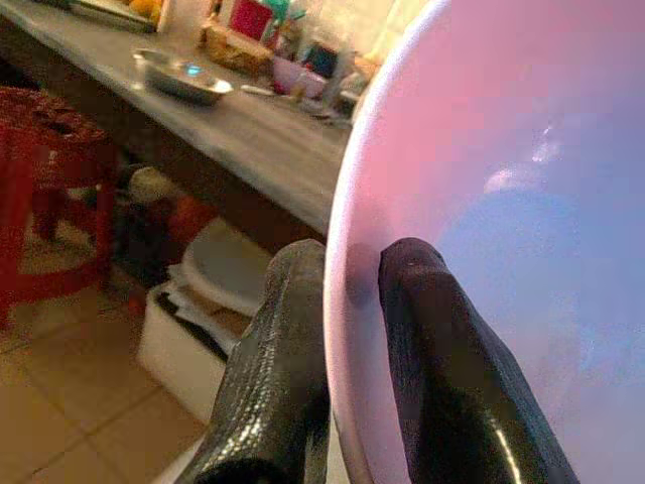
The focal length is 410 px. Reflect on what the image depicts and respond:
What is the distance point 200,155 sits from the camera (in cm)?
48.7

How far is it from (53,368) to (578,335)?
3.414 feet

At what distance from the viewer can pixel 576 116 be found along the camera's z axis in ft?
0.36

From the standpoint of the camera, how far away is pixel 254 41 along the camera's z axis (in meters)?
1.04

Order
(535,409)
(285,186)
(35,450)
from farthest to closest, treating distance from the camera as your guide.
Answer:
(35,450)
(285,186)
(535,409)

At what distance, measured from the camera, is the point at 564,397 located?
12.0cm

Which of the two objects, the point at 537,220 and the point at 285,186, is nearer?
the point at 537,220

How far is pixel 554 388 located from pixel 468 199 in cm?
6.3

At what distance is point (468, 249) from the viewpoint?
0.11 meters

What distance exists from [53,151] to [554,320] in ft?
3.07

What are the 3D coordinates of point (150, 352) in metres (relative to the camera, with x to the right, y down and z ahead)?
(-0.396, 0.266, 0.939)

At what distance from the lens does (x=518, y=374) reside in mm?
63

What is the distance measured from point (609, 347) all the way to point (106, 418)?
0.96 meters

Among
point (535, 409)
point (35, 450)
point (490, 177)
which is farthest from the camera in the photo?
point (35, 450)

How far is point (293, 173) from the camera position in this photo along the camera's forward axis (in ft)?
1.61

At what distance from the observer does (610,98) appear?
10.7 centimetres

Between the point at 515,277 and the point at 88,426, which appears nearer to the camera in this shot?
the point at 515,277

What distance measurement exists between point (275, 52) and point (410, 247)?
3.628ft

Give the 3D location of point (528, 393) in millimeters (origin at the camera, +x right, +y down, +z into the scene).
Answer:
(31, 23, 61)

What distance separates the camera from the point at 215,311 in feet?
2.85

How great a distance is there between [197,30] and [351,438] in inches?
41.48

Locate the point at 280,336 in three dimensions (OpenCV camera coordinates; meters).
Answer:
(-0.006, 0.015, 0.062)

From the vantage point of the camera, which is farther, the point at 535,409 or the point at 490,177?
the point at 490,177
